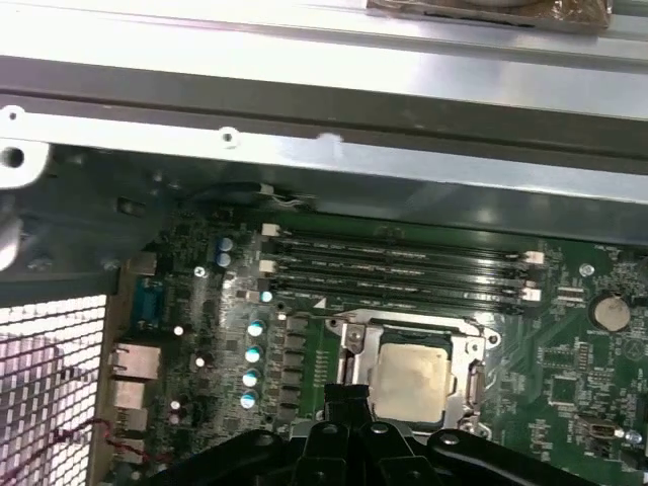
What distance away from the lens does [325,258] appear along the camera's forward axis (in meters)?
0.237

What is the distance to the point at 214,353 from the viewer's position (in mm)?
236

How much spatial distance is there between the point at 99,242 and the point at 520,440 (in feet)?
0.807

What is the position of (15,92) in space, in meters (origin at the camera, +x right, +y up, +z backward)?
(-0.070, 0.036, -0.091)

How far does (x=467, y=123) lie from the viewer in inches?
3.50

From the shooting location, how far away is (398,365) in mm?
227

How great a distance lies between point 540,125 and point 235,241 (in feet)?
0.596

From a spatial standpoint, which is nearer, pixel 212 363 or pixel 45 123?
pixel 45 123

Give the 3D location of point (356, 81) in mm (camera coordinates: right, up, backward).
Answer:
(24, 111, -267)

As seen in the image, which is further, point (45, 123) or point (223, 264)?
point (223, 264)

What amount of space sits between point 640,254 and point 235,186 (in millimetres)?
236

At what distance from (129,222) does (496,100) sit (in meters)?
0.238

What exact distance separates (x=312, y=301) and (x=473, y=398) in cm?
10.7

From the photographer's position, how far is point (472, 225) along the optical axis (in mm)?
225

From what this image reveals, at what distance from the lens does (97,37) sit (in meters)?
0.268

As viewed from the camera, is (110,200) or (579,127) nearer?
(579,127)

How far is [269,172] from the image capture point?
169 mm

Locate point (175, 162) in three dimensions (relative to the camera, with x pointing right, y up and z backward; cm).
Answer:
(-5.6, 3.2, -15.3)

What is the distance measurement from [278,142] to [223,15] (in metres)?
0.229

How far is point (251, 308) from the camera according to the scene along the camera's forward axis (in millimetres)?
237

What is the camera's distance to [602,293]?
0.234m

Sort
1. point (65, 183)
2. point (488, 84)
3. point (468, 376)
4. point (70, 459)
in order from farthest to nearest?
1. point (488, 84)
2. point (468, 376)
3. point (70, 459)
4. point (65, 183)

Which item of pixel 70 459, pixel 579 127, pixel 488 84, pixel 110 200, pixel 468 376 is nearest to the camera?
pixel 579 127
